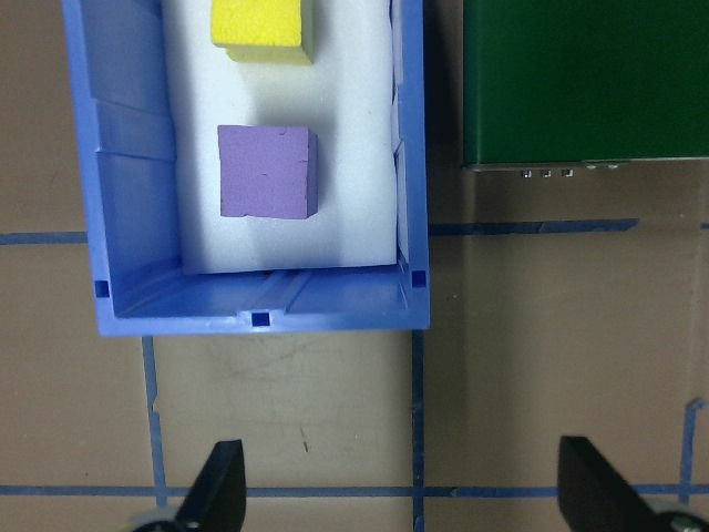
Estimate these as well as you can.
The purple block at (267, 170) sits 30.4 cm from the camera.
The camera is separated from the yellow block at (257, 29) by 29.3 cm.
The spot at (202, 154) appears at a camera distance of 36.2 cm.
